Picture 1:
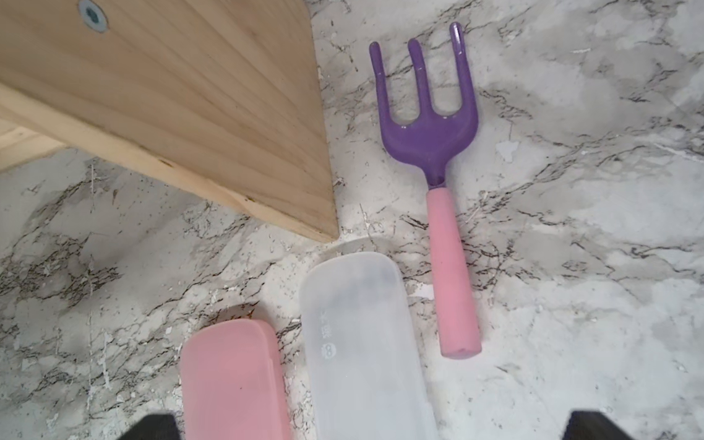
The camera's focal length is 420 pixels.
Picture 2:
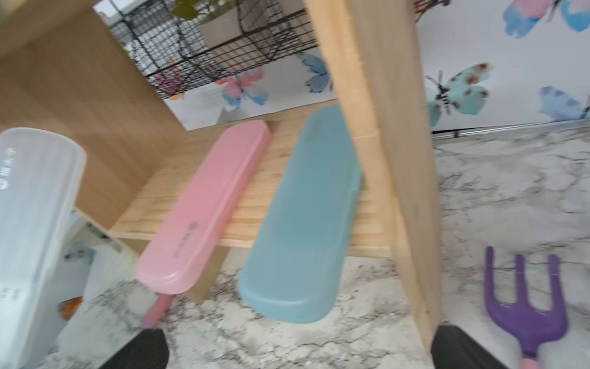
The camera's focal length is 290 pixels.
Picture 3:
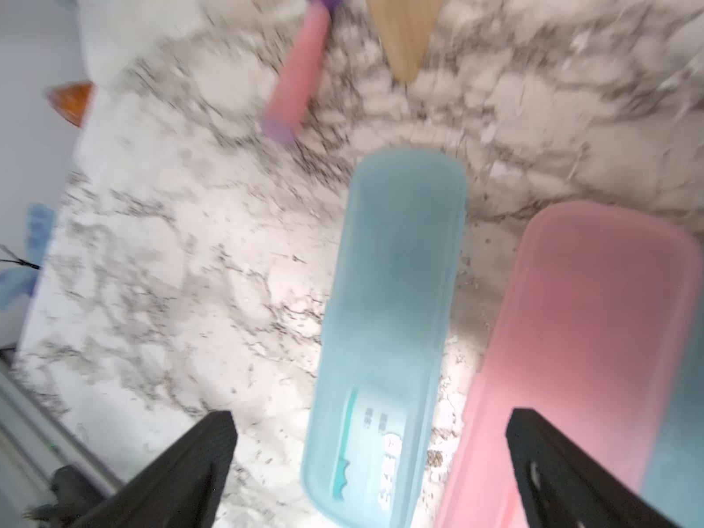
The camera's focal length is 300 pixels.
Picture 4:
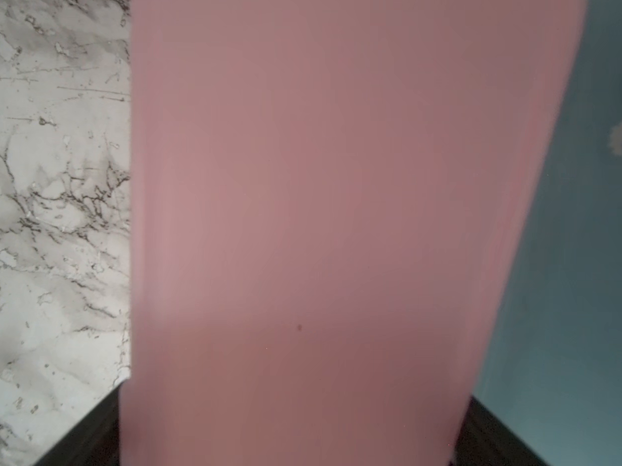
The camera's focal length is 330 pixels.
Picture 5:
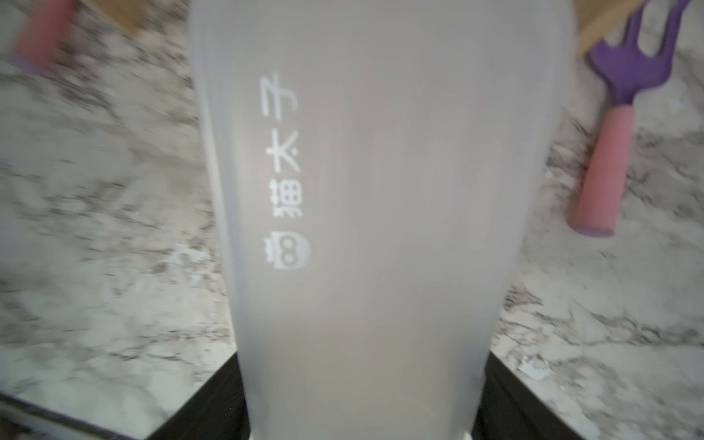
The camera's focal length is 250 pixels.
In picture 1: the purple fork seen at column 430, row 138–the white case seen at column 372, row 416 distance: 181 mm
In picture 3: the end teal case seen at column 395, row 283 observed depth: 195 mm
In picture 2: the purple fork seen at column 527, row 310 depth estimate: 318 mm
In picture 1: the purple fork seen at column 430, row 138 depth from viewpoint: 297 mm
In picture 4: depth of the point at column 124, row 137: 147 mm
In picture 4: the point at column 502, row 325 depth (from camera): 127 mm
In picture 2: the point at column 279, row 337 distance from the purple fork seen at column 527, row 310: 308 mm
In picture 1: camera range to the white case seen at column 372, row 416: 274 mm
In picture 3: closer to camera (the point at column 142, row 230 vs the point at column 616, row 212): The point at column 616, row 212
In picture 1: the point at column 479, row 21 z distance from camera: 311 mm
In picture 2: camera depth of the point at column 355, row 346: 372 mm
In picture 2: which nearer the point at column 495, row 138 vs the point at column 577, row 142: The point at column 577, row 142
